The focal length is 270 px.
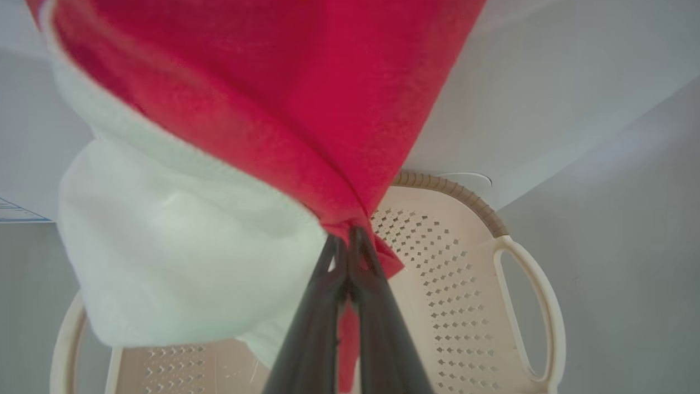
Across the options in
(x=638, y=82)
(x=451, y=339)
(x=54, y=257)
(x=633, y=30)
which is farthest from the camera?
(x=54, y=257)

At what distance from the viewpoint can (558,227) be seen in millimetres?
452

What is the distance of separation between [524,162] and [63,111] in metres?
0.368

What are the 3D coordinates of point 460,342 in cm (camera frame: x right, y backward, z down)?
(9.4, -22.2, 12.4)

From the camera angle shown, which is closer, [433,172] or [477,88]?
[477,88]

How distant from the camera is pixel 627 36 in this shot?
0.144 meters

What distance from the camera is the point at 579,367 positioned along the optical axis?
0.351 metres

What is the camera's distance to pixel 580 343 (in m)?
0.368

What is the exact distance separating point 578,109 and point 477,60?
0.351ft

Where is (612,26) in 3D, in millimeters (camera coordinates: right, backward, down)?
(138, -138, -90)

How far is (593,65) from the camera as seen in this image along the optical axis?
16.1cm

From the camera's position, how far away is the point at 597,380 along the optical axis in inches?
13.68

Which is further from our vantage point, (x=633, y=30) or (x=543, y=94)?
(x=543, y=94)

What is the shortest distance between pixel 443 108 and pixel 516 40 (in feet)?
0.179

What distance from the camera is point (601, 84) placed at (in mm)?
177

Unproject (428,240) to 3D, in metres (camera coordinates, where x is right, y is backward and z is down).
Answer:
(0.076, -0.262, 0.043)

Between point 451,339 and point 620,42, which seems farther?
point 451,339

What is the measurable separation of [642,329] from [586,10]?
53.7 cm

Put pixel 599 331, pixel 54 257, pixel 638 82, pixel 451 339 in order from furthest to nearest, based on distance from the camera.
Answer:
pixel 599 331
pixel 54 257
pixel 451 339
pixel 638 82

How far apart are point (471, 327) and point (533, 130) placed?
16.7 cm

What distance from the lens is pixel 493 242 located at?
202 millimetres

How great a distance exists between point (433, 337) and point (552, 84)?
0.228 m

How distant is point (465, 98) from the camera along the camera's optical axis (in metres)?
0.180
